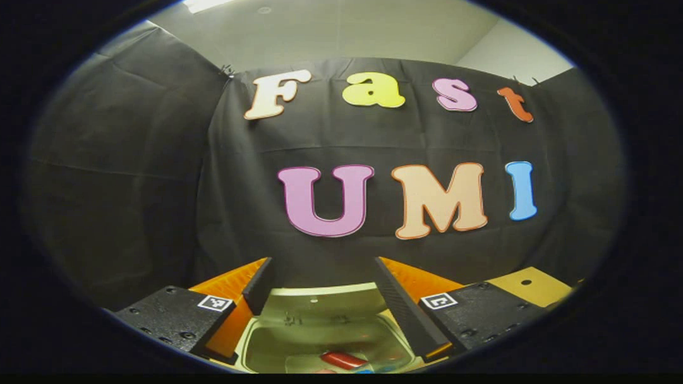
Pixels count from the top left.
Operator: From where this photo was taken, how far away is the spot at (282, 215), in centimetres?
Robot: about 68.7 cm
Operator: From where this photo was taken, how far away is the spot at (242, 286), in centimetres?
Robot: about 9.4 cm
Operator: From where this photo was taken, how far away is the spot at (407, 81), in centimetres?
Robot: about 70.3 cm
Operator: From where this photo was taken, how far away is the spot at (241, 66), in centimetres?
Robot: about 99.1 cm
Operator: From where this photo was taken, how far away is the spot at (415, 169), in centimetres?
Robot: about 62.7 cm
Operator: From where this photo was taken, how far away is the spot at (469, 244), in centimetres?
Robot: about 62.3 cm
